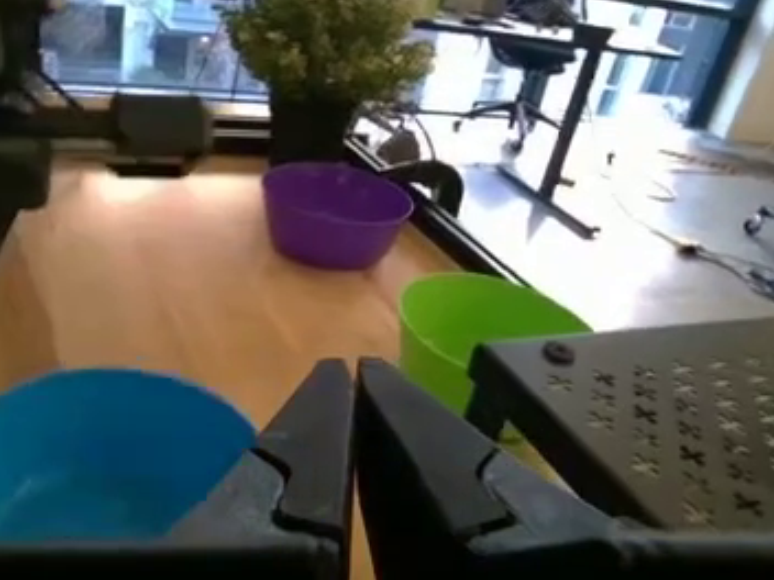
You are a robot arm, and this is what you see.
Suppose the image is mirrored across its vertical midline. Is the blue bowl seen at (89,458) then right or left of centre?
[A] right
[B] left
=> A
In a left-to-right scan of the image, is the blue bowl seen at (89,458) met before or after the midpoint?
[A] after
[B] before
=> B
